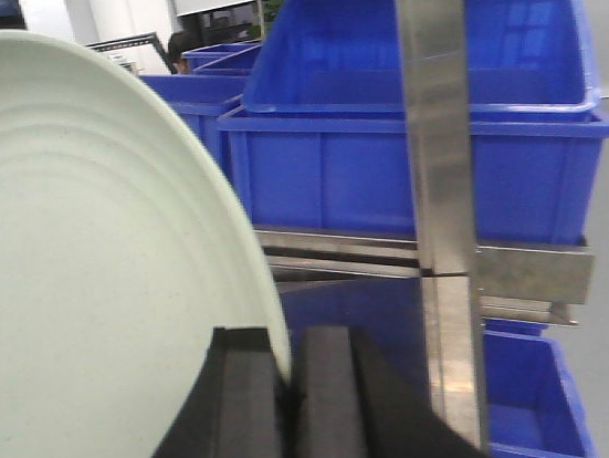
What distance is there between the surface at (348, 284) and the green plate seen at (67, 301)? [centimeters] 53.0
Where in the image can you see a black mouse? Not found.
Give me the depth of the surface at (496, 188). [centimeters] 67.2
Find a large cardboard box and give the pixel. Large cardboard box not found.
